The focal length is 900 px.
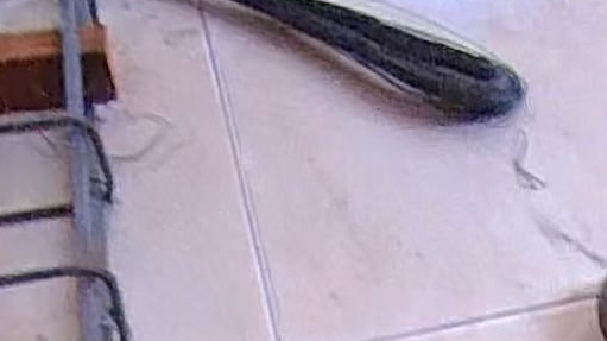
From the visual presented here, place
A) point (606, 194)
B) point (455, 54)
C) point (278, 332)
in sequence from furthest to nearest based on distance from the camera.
point (455, 54), point (606, 194), point (278, 332)

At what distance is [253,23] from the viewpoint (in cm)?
74.4

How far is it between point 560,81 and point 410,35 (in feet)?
0.415

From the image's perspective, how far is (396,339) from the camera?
1.861 feet

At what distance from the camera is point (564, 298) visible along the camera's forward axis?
22.88 inches

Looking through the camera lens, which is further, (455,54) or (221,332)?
(455,54)

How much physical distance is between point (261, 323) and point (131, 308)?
3.28 inches

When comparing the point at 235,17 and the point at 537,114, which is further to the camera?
the point at 235,17

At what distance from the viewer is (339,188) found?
2.106ft

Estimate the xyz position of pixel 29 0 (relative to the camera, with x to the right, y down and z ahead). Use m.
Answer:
(-0.232, -0.144, 0.770)

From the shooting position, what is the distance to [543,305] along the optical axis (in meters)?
0.578

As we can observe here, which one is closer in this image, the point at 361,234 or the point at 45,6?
the point at 361,234

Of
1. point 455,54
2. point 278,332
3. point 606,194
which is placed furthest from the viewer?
point 455,54

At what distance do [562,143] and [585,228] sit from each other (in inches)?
2.71

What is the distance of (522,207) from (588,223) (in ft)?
0.152

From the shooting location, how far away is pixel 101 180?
25.19 inches

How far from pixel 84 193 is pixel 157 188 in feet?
0.168

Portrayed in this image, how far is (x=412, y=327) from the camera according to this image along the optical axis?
0.572 metres

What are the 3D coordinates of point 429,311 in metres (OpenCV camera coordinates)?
(0.081, 0.091, 0.579)

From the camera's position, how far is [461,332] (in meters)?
0.570

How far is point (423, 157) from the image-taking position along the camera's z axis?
2.154 feet

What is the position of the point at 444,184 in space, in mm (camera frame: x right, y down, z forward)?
(102, 10, 646)

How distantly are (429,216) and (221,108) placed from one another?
0.627 feet
